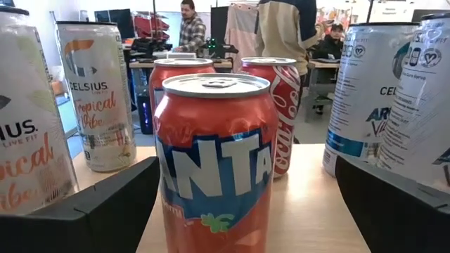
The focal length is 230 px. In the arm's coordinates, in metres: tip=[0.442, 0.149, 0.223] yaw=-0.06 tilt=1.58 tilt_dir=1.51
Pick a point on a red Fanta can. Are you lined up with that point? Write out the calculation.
Red Fanta can: at (216, 118)
Going straight down, the gripper lands at: (247, 168)
Gap right in the image ≈ -0.015 m
Gap up in the image ≈ -0.009 m (measured parallel to the ground, though from here the point appears above the landing spot)
Image right, in the arm's axes = (cos(yaw), sin(yaw)) = (cos(-0.06), sin(-0.06)) = (0.998, -0.060)
Image up, in the arm's axes = (-sin(yaw), cos(yaw)) = (0.060, 0.998)
Move = gap right × image right + gap up × image up = -0.015 × (0.998, -0.060) + (-0.009) × (0.060, 0.998) = (-0.016, -0.008) m
Target = tip + move = (0.442, 0.149) + (-0.016, -0.008) = (0.426, 0.141) m
Length of the move = √((-0.016)² + (-0.008)²) = 0.018 m
Lined up (within 0.02 m)? 0.018 < 0.02, so yes
